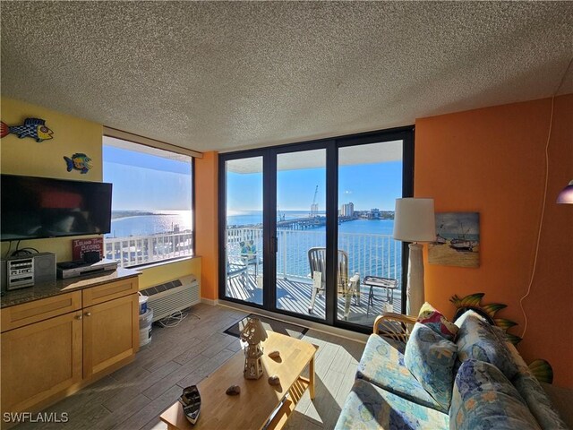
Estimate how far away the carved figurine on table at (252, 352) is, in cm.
152.6
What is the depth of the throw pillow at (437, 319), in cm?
162.6
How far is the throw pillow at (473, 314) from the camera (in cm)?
163.3
